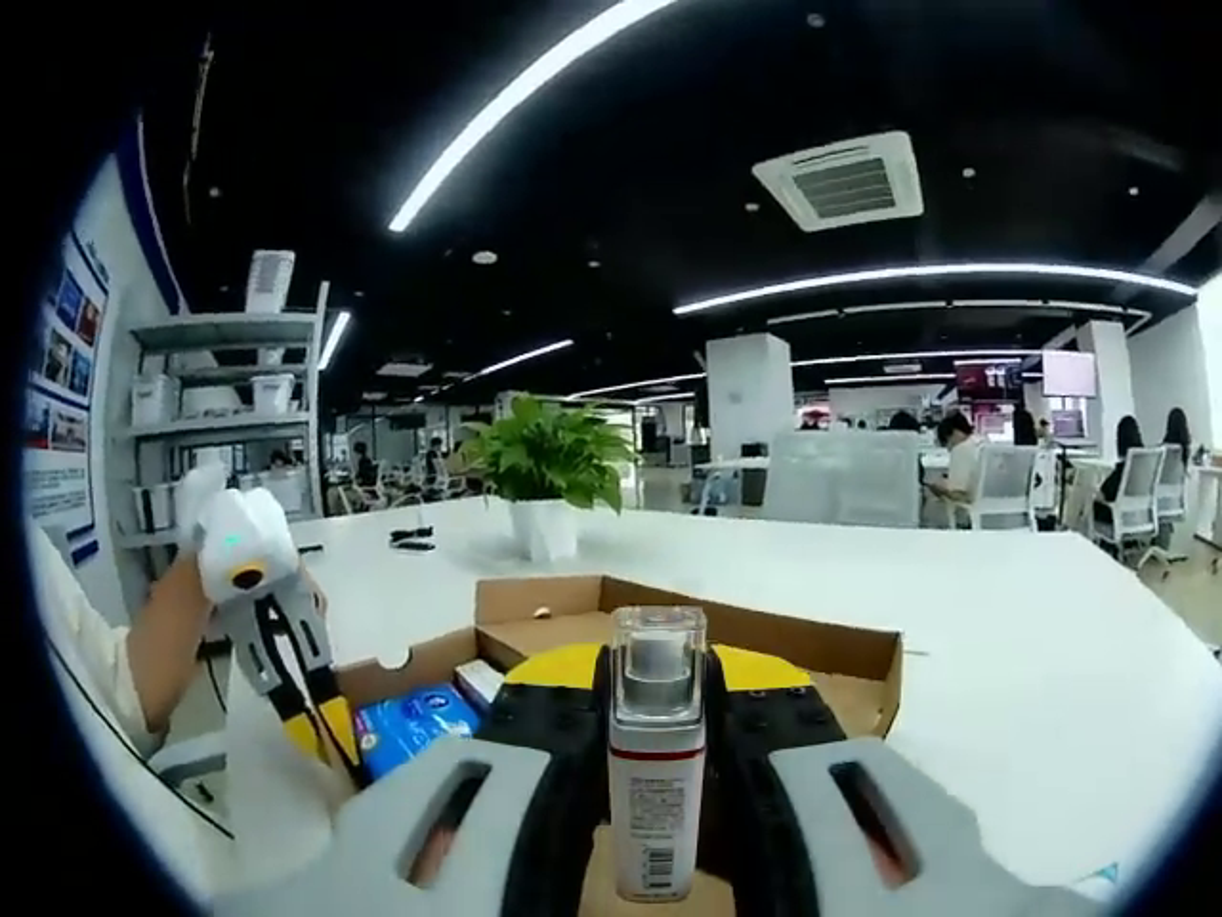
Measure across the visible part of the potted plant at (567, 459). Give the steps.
Real span ≈ 25.6 cm
Opposite edges: (507, 499), (614, 429)
Span in the image = √((614 − 507)² + (499 − 429)²) = 128 px
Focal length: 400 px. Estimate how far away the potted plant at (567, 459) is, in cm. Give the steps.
Distance from the camera = focal length × real span ÷ span in the image = 400 × 25.6 ÷ 128 = 80.0 cm
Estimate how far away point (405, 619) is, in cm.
47.6
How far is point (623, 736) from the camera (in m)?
0.09
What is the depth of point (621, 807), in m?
0.09
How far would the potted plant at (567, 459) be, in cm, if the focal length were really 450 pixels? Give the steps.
Distance from the camera = focal length × real span ÷ span in the image = 450 × 25.6 ÷ 128 = 90.0 cm
